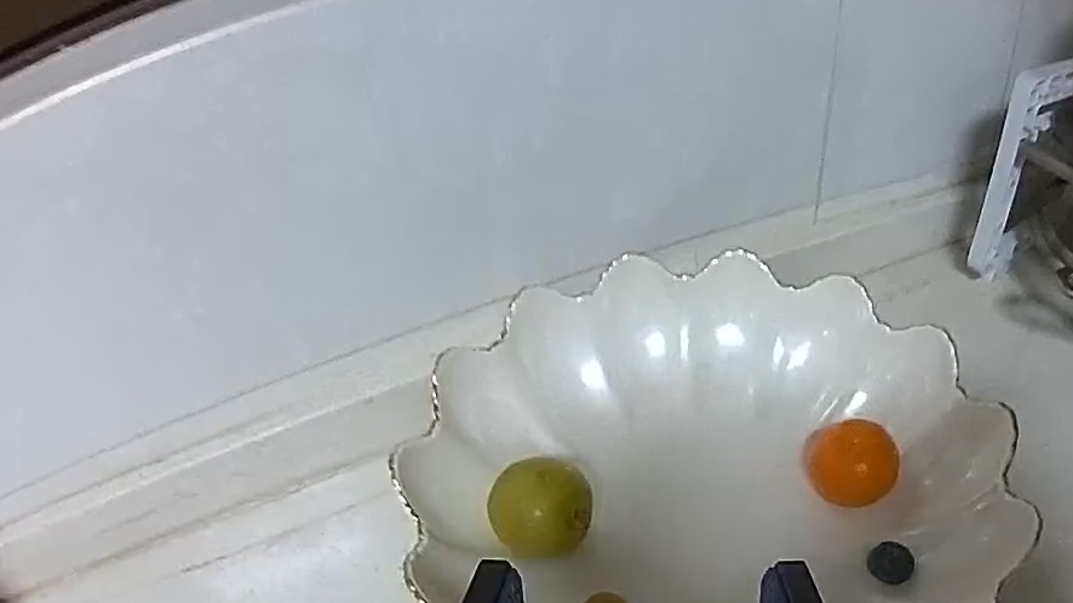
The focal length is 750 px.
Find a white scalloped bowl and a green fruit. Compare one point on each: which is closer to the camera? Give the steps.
White scalloped bowl: pixel (686, 391), depth ≈ 41.8 cm
Green fruit: pixel (538, 500), depth ≈ 32.2 cm
Depths: 32.2 < 41.8
Closer: green fruit
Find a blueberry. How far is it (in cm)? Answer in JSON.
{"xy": [888, 561], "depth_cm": 32.6}
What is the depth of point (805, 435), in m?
0.398
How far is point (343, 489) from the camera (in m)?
0.388
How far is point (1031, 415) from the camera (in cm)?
42.2
